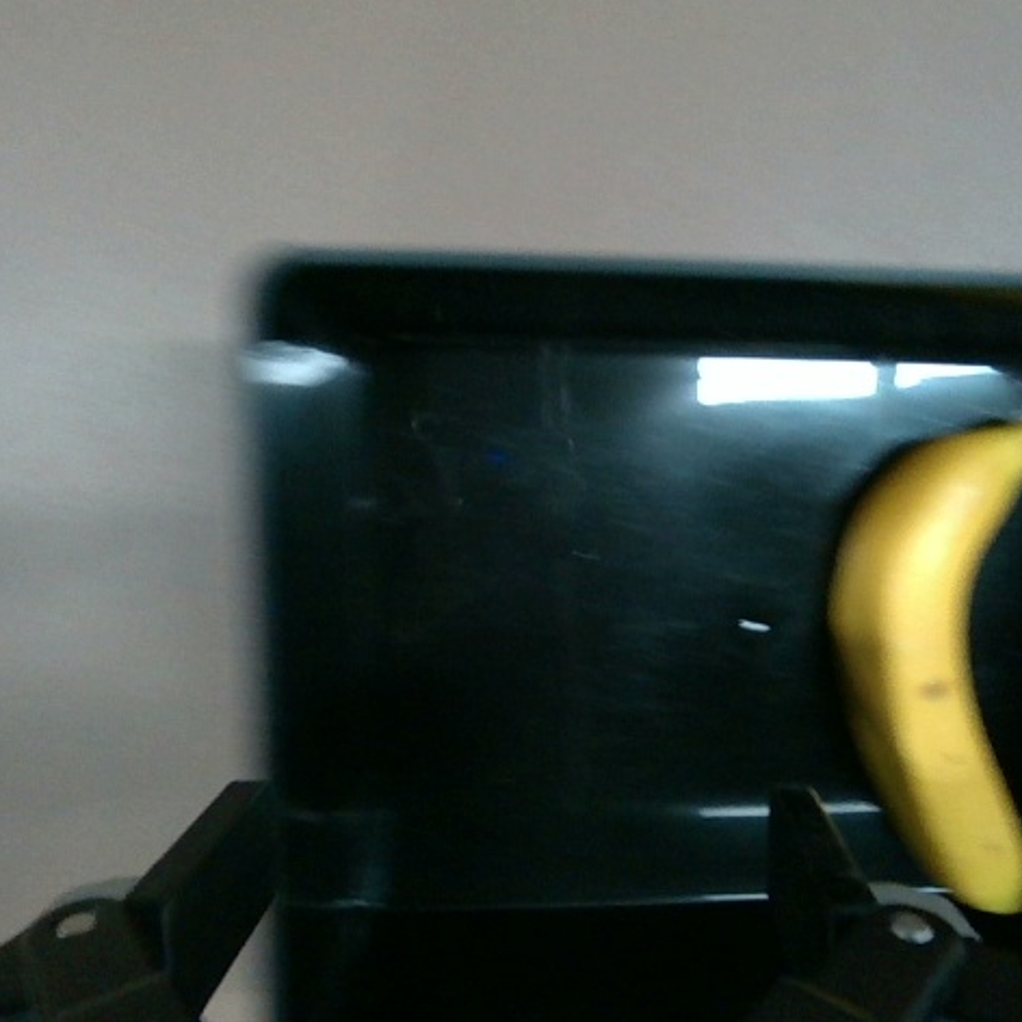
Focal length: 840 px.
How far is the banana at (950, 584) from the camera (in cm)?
31.2
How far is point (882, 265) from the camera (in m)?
0.312
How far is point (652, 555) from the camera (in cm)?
31.6
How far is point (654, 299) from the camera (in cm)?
24.2
